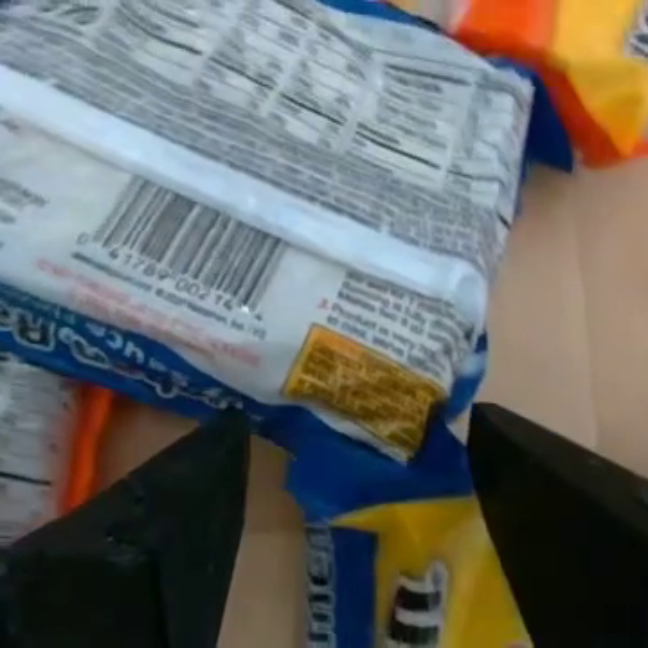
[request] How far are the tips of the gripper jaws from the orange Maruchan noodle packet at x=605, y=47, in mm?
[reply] 101 mm
